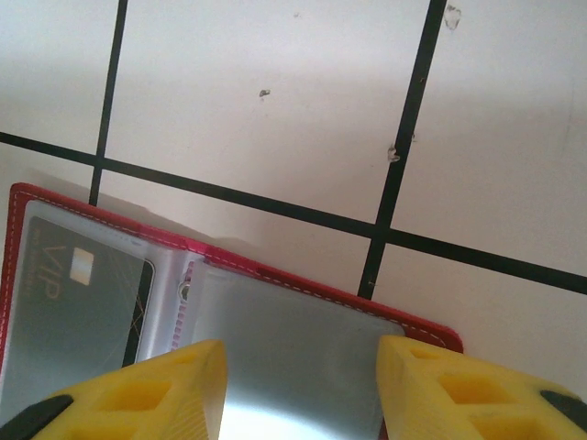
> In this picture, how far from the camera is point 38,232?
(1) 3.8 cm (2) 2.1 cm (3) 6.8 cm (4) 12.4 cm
4
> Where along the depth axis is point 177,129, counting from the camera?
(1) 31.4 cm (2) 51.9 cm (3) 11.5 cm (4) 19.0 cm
3
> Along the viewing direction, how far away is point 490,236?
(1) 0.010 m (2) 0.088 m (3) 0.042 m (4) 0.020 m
2
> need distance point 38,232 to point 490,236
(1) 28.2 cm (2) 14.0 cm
2
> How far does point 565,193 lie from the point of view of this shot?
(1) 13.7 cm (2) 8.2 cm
2
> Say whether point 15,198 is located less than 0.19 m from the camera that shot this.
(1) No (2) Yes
2
